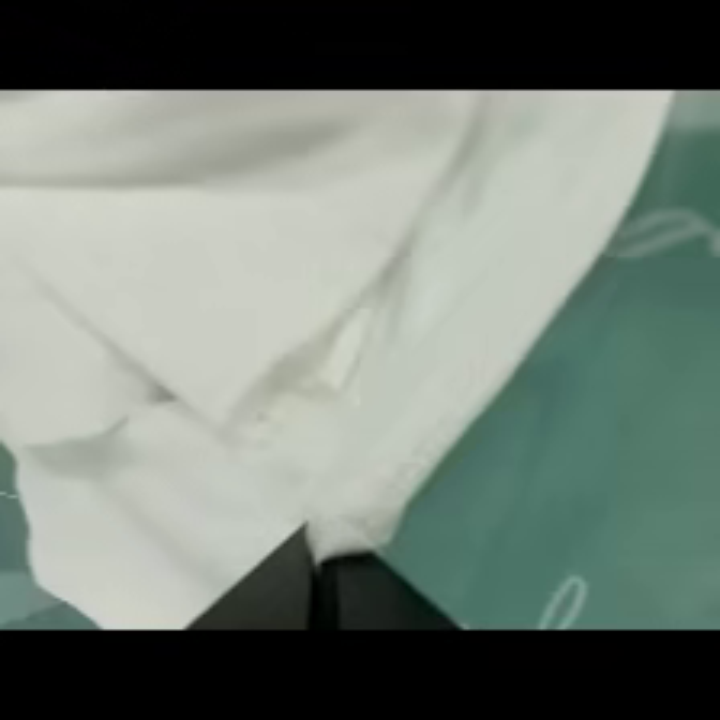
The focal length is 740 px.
- estimated 3D distance, the spot at pixel [634, 384] to the spot at pixel [615, 448]: 2 centimeters
- the spot at pixel [644, 393] camera depth: 19 centimeters
- the spot at pixel [586, 454] distance to camera: 20 centimeters
- range to the spot at pixel [490, 602]: 24 centimeters
- the spot at pixel [615, 448] depth (from camera): 20 centimeters
